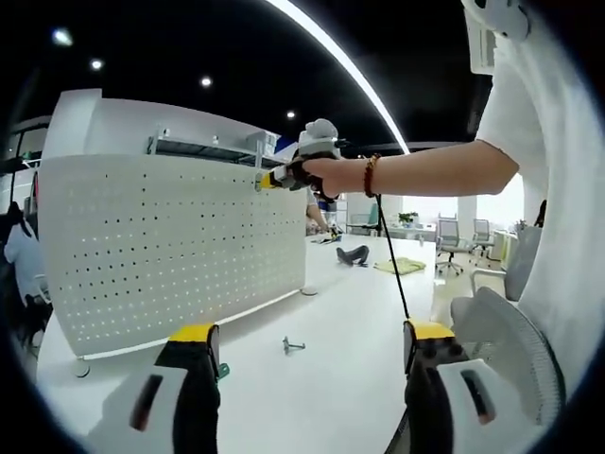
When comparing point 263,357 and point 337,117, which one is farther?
point 337,117

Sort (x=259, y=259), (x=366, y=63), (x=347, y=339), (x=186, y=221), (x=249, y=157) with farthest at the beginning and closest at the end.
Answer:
(x=249, y=157) > (x=366, y=63) > (x=259, y=259) > (x=347, y=339) > (x=186, y=221)

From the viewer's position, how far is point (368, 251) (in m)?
0.994

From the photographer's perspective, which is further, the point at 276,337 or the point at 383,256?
the point at 383,256

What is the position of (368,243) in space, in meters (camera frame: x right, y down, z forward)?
(0.504, 0.101, 1.606)

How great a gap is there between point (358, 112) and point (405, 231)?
2422mm

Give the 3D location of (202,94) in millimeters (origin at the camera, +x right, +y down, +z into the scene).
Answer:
(-1624, -2127, 2237)

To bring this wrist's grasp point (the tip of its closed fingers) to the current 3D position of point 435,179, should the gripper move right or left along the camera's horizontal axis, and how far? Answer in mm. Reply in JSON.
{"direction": "right", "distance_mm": 172}

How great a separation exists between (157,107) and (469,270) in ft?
19.323

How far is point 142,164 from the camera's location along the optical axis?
249mm

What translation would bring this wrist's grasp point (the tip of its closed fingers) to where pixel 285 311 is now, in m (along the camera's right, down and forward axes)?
(-0.055, 0.164, 0.379)

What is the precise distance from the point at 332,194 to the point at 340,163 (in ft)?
0.193

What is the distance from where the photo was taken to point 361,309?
1.691ft

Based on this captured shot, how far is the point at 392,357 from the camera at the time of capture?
305 millimetres

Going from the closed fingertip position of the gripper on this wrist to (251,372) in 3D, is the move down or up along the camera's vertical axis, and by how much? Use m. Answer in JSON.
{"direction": "down", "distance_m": 0.190}

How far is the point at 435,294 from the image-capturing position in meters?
2.154

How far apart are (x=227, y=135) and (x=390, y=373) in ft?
11.480

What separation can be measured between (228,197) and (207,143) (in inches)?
87.61

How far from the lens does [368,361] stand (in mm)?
301

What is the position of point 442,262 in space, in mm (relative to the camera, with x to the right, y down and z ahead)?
(2510, 575, 3059)

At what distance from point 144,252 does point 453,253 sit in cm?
399.9

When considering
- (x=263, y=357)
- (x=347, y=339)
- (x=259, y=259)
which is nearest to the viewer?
(x=263, y=357)

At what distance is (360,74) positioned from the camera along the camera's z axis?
1.651 metres

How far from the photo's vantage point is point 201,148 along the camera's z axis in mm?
2119

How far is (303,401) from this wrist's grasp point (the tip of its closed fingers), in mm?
217

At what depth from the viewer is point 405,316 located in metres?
0.454

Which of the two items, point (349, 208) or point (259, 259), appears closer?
point (259, 259)
